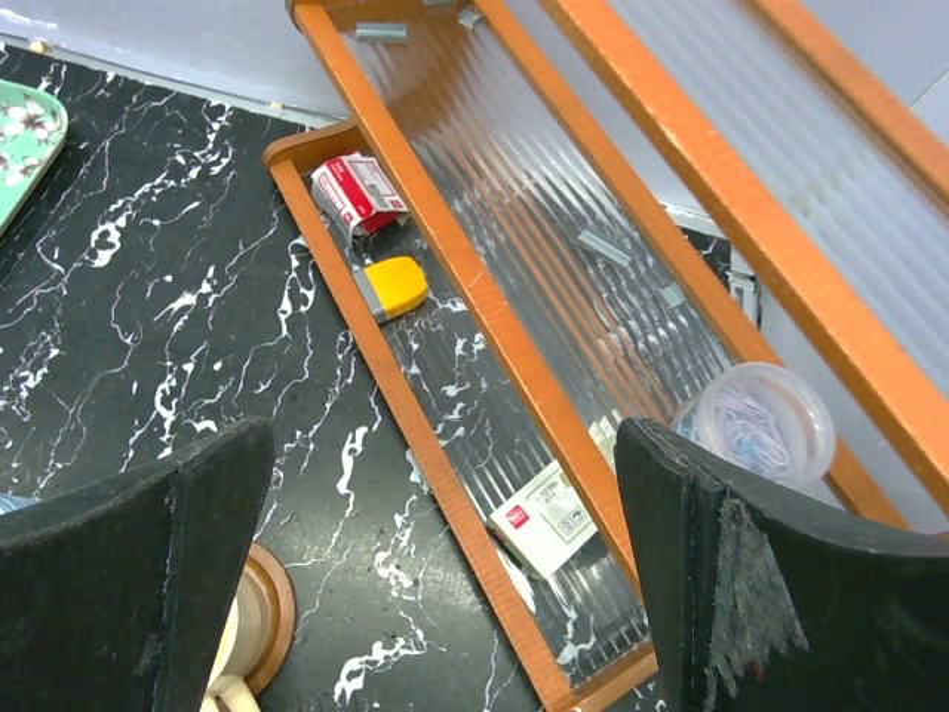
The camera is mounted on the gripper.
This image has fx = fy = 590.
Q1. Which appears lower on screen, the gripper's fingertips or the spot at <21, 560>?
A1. The spot at <21, 560> is lower in the picture.

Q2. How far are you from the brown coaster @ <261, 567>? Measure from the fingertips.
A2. I'd put it at 290 mm.

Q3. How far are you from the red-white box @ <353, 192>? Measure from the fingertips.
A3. I'd put it at 381 mm.

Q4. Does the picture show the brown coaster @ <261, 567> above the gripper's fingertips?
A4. No.

